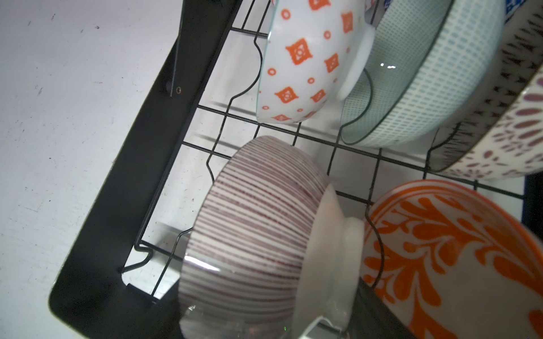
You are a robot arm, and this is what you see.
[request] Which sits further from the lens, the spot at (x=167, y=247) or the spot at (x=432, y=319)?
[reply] the spot at (x=167, y=247)
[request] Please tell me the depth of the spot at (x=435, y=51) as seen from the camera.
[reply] 0.08 m
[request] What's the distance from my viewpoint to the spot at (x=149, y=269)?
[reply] 0.18 m
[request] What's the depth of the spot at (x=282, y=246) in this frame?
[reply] 0.07 m
